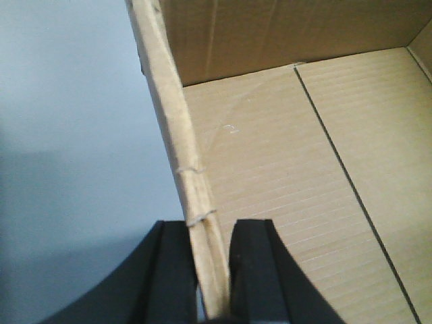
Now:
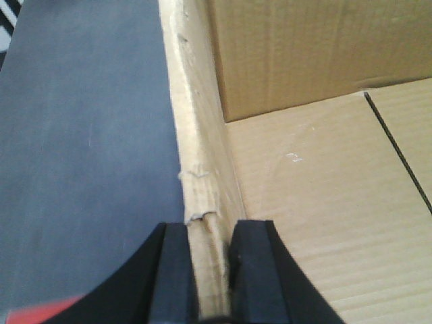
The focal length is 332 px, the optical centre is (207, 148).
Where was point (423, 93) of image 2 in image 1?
[343, 70]
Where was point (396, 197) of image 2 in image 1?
[319, 165]
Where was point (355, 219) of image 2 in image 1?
[285, 186]
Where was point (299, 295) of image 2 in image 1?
on the gripper
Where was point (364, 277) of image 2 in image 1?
[293, 237]
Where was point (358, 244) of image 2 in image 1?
[288, 209]
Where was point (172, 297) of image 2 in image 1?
on the gripper
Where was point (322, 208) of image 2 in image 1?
[257, 177]
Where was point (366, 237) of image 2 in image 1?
[295, 202]
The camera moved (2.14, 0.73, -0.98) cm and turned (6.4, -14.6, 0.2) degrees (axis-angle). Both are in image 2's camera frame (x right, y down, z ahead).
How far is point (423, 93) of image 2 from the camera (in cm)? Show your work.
In image 1: (343, 70)
Lens distortion: small
With the camera's turn undone = (343, 70) rotated by (-6.4, 14.6, -0.2) degrees = (451, 99)
Parallax in x = 451 - 423 = 28 px
Pixels from centre = 451 - 207 = 244 px
Depth = (focal length * move right - pixels from centre * move ahead) / parallax = (332 * 2.14 - 244 * (-0.98)) / 28 = (710.48 - (-239.12)) / 28 = 949.6 / 28 = 33.9 cm
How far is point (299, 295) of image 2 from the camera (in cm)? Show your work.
In image 1: it moves with the camera, so can't triangulate
Depth ≈ 7.4 cm
